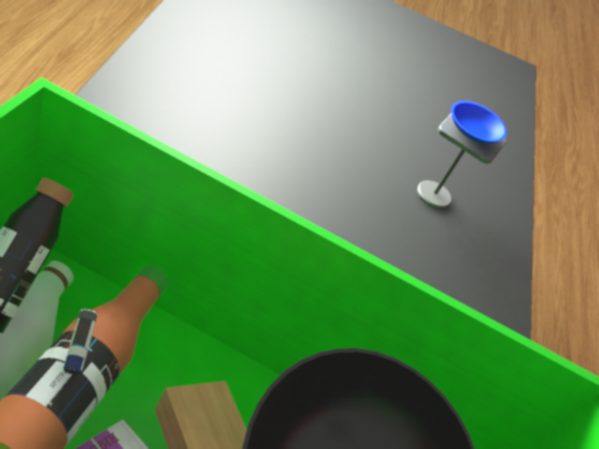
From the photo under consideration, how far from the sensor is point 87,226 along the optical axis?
2.537ft

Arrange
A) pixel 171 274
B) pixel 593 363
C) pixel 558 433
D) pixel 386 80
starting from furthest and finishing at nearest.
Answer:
1. pixel 593 363
2. pixel 386 80
3. pixel 171 274
4. pixel 558 433

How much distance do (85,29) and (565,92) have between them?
226.2 cm

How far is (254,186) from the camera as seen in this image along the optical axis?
1.003m

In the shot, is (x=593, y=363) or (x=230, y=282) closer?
(x=230, y=282)

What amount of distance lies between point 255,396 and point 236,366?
0.133 ft

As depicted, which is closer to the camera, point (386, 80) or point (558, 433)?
point (558, 433)

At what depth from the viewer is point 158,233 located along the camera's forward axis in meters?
0.738

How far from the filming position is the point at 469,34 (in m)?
3.609

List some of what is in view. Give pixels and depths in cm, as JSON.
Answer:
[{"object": "battery", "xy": [80, 342], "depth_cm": 56.1}, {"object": "bowl", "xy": [477, 123], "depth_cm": 104.3}]

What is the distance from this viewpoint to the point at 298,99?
1.176 metres

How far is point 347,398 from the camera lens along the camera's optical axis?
0.573 metres

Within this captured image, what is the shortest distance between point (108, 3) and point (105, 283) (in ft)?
7.339

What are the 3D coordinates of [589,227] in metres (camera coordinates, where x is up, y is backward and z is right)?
(-0.013, -2.805, 1.126)

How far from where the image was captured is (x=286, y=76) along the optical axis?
1.211 m

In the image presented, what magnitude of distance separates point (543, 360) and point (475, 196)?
534 millimetres

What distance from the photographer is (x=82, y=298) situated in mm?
789

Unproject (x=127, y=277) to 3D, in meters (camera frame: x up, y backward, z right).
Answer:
(-0.059, -0.800, -0.190)
